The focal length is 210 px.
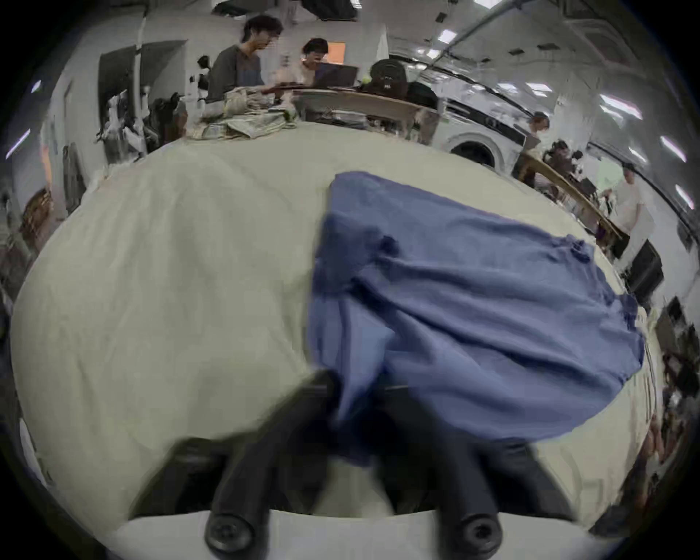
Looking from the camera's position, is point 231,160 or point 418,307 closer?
point 418,307

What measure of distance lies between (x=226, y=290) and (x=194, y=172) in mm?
270

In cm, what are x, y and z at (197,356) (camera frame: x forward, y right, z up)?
(9.5, -9.0, -4.4)

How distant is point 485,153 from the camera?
0.96 m

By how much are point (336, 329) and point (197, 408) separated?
0.334 ft

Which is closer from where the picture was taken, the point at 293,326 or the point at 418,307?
the point at 293,326

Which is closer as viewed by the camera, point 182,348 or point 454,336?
point 182,348

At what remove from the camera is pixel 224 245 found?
0.15m

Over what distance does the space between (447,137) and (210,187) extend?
127.4 cm

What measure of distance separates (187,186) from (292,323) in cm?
26.5

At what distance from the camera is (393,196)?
0.22 meters

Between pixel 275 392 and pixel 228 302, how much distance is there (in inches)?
2.61

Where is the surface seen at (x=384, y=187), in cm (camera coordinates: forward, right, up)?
(23.2, 4.1, 11.3)

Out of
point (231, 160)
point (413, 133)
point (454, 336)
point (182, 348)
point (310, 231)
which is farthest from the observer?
point (413, 133)

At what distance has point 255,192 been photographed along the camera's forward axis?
0.21 metres

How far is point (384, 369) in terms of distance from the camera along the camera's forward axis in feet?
0.41

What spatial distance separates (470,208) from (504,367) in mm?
212

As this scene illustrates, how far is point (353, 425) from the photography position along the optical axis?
10.2cm

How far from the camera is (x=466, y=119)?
32.49 inches

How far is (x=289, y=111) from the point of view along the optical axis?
0.49 m

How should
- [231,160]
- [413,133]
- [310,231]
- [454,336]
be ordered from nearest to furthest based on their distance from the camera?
1. [454,336]
2. [310,231]
3. [231,160]
4. [413,133]

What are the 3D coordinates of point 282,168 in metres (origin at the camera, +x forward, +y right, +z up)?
(0.266, -0.099, 0.164)

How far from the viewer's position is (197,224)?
0.17m
